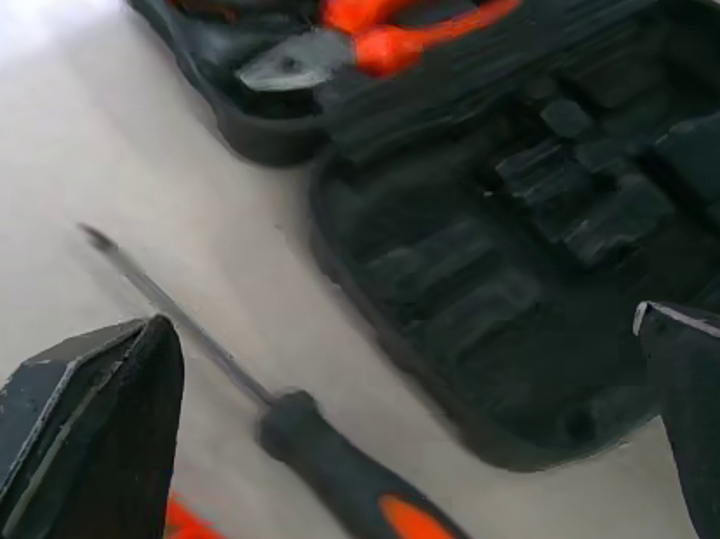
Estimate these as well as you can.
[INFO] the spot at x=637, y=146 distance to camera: 29.8 cm
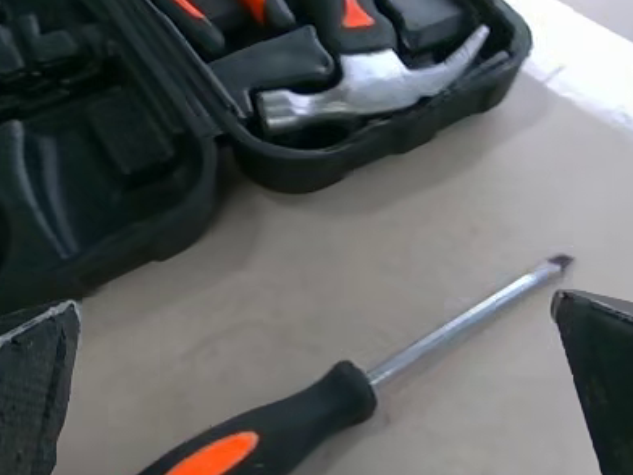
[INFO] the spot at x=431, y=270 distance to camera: 23.2 cm
